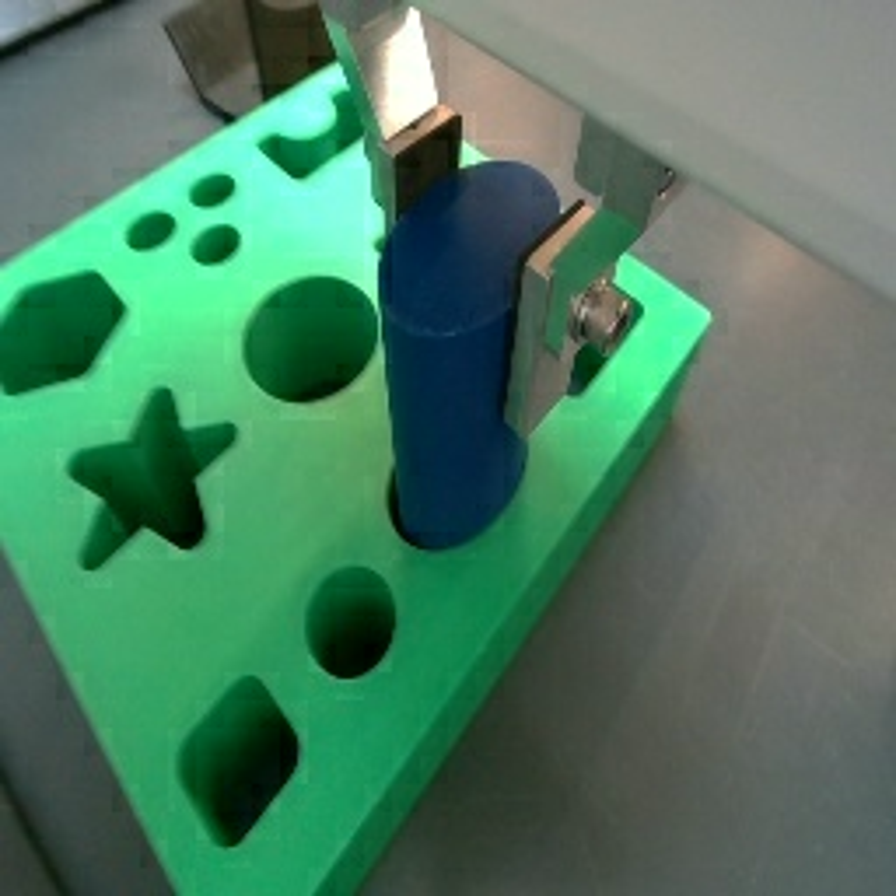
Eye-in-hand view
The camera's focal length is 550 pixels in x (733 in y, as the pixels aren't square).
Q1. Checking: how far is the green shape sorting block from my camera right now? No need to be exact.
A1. Roughly 19cm

